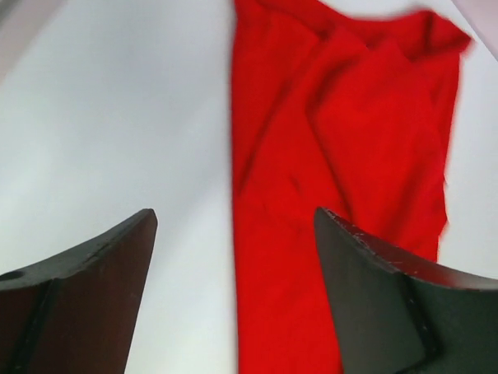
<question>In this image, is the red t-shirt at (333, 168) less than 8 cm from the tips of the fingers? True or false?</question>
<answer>false</answer>
